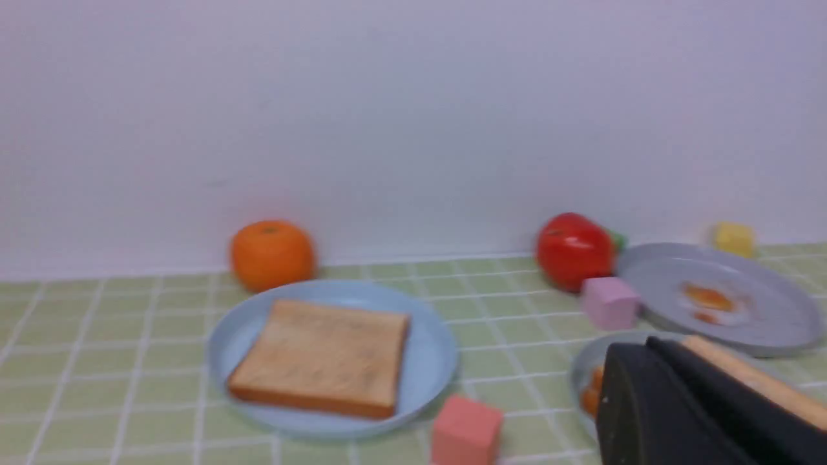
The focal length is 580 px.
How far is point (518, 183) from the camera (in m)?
0.615
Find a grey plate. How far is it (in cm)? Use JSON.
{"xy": [771, 327], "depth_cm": 53.9}
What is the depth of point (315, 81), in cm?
52.1
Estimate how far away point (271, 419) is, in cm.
37.4
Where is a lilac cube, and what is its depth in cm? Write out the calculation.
Pixel: (610, 299)
Edges: (580, 303), (638, 303)
Size in pixels = 638 − 580 = 58 px
Real size ≈ 5.1 cm
Depth = focal length × real size ÷ size in pixels = 580 × 5.1 ÷ 58 = 51.0 cm
